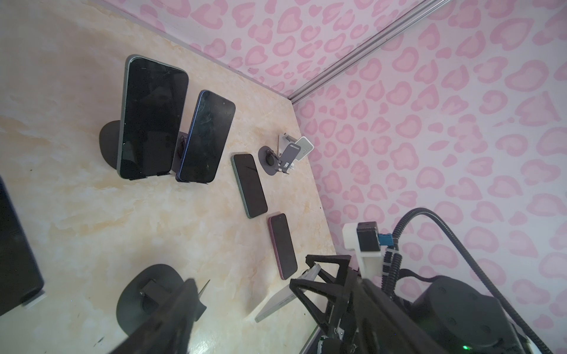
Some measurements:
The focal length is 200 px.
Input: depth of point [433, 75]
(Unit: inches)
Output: Maybe 24.0 in.
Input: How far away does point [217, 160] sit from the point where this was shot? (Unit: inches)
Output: Depth: 14.7 in.
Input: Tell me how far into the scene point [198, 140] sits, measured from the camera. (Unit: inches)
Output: Roughly 12.9 in from the viewpoint.
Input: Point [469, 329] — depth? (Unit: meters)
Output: 0.187 m from the camera.
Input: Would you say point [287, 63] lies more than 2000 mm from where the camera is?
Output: nope
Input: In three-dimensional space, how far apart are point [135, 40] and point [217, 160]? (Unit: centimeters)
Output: 25.8 cm or so.
